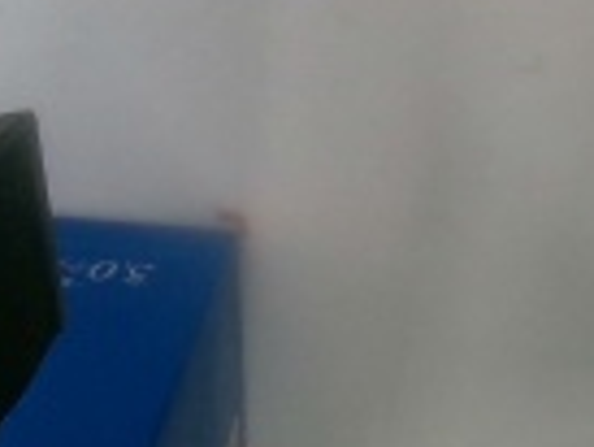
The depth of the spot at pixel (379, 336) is 30.8 cm.
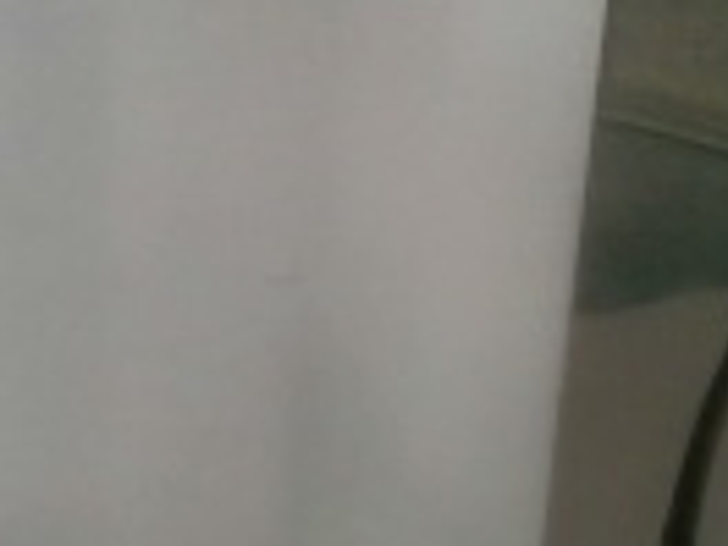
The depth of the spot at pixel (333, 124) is 23.7 cm.
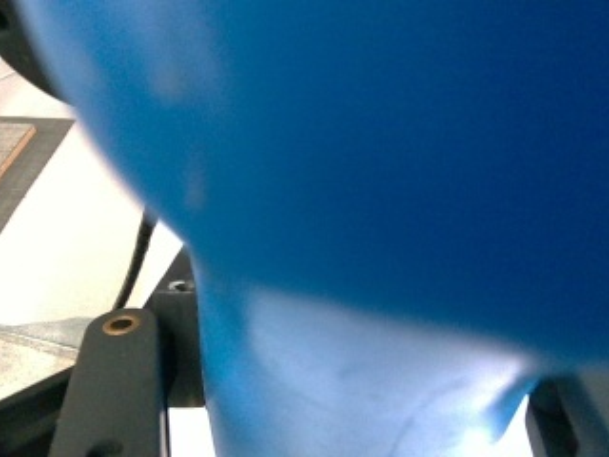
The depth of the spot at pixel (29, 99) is 152.2 cm.
